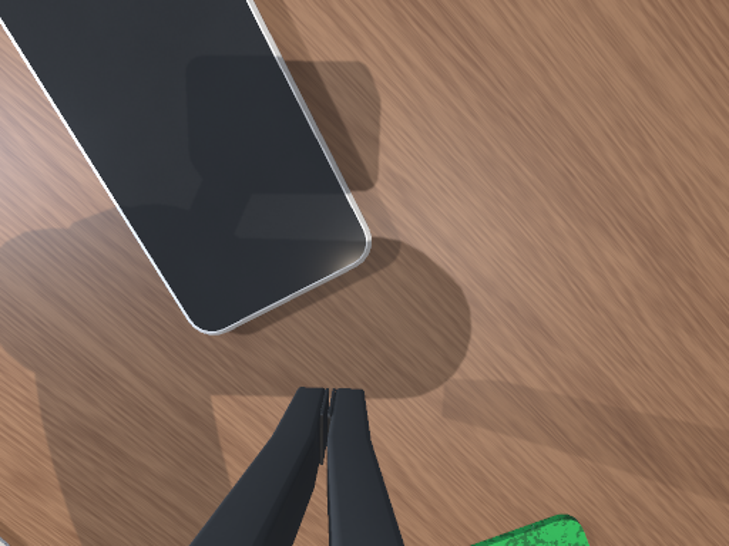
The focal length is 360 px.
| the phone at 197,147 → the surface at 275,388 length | 0.095m. |
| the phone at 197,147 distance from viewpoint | 0.122m. |
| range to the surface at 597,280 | 0.140m. |
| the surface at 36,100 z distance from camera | 0.127m. |
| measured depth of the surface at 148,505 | 0.158m. |
